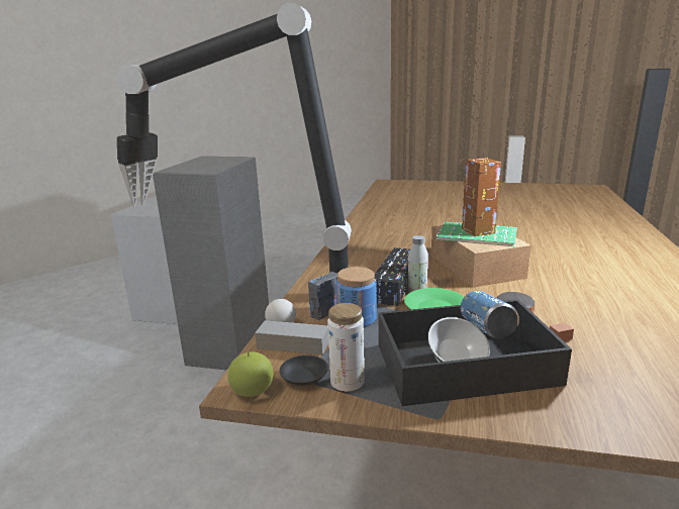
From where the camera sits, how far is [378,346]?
1.01m

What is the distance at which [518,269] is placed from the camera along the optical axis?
4.200ft

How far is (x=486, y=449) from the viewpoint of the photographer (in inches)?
29.64

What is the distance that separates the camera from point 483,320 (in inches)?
33.94

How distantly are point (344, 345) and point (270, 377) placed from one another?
0.14m

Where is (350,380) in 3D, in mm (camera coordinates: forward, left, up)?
(857, -19, -218)

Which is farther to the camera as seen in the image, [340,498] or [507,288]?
[340,498]

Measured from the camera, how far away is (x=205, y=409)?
857 mm

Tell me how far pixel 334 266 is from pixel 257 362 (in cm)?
39.2

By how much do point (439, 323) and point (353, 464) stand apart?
87.9cm

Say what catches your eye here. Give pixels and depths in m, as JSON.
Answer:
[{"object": "book", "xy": [464, 236], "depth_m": 1.314}, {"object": "bowl", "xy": [457, 340], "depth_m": 0.925}, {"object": "box", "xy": [481, 196], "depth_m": 1.275}]

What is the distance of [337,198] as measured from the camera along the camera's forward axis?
1.14m

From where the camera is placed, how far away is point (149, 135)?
115.2 cm

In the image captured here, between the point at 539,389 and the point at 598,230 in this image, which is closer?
the point at 539,389

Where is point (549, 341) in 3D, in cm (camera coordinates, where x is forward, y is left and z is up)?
(89.7, -38.7, -16.2)

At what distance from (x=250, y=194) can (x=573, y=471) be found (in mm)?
1566

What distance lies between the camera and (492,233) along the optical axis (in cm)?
132.5

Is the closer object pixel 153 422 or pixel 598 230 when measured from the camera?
pixel 598 230
